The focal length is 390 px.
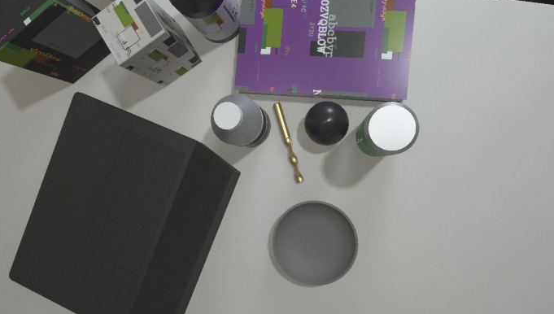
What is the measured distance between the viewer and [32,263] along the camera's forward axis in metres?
0.579

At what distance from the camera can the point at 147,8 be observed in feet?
1.428

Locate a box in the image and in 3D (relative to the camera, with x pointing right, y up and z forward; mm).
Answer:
(146, 38), at (-146, 132, 435)

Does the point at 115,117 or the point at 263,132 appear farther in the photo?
the point at 115,117

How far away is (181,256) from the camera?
0.431 meters

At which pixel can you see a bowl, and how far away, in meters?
(315, 242), 0.532 meters

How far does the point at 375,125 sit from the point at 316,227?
0.625 feet

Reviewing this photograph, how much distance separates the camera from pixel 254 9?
52.3 centimetres

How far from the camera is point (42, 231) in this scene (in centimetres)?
57.7

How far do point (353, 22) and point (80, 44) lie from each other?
35.9 cm

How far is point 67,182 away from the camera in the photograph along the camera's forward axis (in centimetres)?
57.3

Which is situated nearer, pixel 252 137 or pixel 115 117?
pixel 252 137

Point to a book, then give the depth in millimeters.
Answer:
[326,37], 510 millimeters

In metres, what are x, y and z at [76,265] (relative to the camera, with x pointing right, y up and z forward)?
(-0.298, -0.161, 0.569)

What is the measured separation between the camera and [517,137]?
0.506 metres

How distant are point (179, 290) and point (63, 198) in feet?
0.956

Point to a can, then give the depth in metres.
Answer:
(387, 130), 0.396 metres

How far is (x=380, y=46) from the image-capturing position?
50.2cm

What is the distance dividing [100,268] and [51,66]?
29.1 cm

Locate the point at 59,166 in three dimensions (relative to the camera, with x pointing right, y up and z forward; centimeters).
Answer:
(-32.4, -1.4, 57.5)
